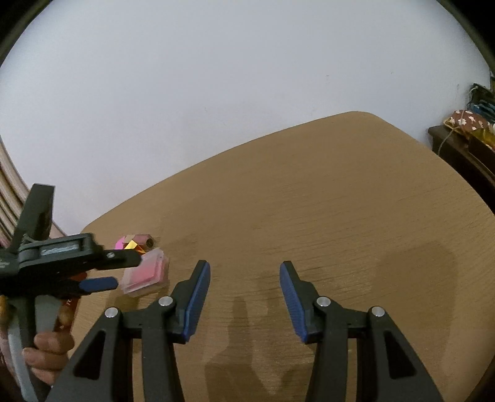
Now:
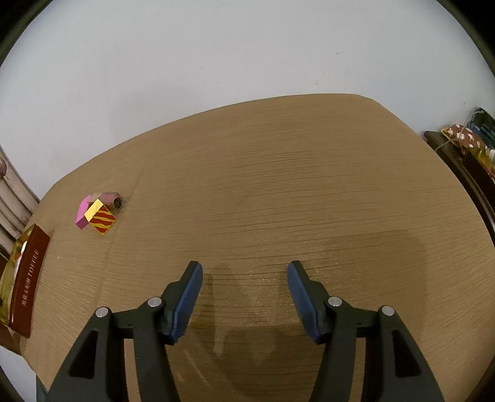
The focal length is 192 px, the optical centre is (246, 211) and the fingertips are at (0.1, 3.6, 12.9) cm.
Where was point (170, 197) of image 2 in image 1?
[193, 235]
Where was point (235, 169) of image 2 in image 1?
[246, 204]
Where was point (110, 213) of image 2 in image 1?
[144, 252]
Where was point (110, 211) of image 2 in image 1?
[144, 250]
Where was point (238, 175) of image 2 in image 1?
[248, 210]
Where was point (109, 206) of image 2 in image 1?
[143, 246]
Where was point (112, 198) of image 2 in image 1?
[144, 238]
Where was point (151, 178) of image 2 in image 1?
[177, 220]
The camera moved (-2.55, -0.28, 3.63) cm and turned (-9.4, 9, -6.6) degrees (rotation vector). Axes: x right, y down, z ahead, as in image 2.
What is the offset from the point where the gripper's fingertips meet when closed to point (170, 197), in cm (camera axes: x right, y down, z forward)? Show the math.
In image 1: (193, 235)
Lens distortion: too large to triangulate
Depth by eye ≈ 21.0 cm
Right of the camera ≈ -8.9 cm
Down from the camera ≈ -1.5 cm
Offset = (right, down, depth) - fingertips = (-8.9, -1.5, 21.0) - (0.1, 3.6, 12.9) = (-9.0, -5.1, 8.1) cm
Would the fingertips close on that exact spot? no
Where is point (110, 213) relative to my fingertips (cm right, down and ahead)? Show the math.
In image 1: (144, 252)
Lens distortion: too large to triangulate
Depth by eye ≈ 19.8 cm
Right of the camera ≈ -17.2 cm
Down from the camera ≈ 0.4 cm
Offset = (right, down, depth) - fingertips = (-17.2, 0.4, 19.8) - (0.1, 3.6, 12.9) = (-17.3, -3.2, 6.9) cm
Would the fingertips close on that exact spot? no
